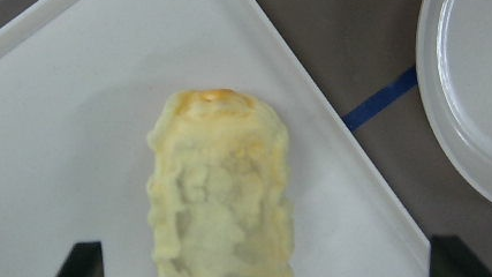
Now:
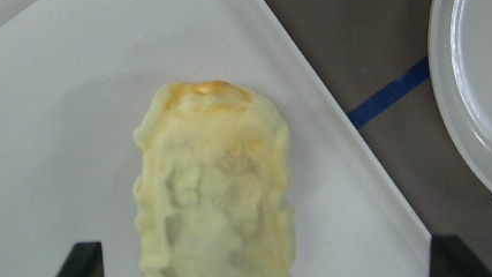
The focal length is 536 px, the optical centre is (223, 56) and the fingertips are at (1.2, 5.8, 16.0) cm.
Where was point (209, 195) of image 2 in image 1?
[216, 192]
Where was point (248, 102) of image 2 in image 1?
[250, 108]
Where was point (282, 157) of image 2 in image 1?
[282, 158]
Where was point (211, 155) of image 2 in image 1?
[217, 156]
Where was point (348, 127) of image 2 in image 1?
[343, 130]
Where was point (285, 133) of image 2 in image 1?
[284, 136]
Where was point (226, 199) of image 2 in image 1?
[231, 196]
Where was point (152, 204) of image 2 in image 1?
[164, 201]
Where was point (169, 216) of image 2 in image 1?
[179, 211]
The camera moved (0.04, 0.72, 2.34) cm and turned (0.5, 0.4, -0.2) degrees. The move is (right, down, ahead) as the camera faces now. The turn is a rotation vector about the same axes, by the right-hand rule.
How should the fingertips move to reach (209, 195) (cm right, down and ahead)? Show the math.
Match in image 1: (216, 192)
Lens distortion: small
Without the rotation = (216, 192) rotated by (-0.5, -0.4, 0.2) degrees = (212, 197)
Shift in x = 212 - 209 = 3 px, too small to triangulate
Depth ≈ 22.1 cm
Right of the camera = (x - centre x) · depth / focal length = (209 - 223) · 22.1 / 536 = -0.6 cm
Down from the camera = (y - centre y) · depth / focal length = (195 - 56) · 22.1 / 536 = 5.7 cm
Offset = (right, down, depth) - fingertips = (-0.6, 5.7, 22.1) - (1.2, 5.8, 16.0) = (-1.8, -0.1, 6.1) cm
Between the fingers? no
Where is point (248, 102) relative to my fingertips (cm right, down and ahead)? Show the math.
Match in image 1: (250, 108)
Lens distortion: small
Without the rotation = (250, 108) rotated by (-0.5, -0.4, 0.2) degrees = (246, 113)
Shift in y = 113 - 102 = 11 px
Pixels from centre = 113 - 56 = 57 px
Depth = (focal length · move down - pixels from centre · move ahead) / shift = (536 · 0.72 - 57 · 2.34) / 11 = (385.92 - 133.38) / 11 = 252.54 / 11 = 23.0 cm
Right of the camera = (x - centre x) · depth / focal length = (248 - 223) · 23.0 / 536 = 1.1 cm
Down from the camera = (y - centre y) · depth / focal length = (102 - 56) · 23.0 / 536 = 2.0 cm
Offset = (right, down, depth) - fingertips = (1.1, 2.0, 23.0) - (1.2, 5.8, 16.0) = (-0.1, -3.8, 7.0) cm
Between the fingers? no
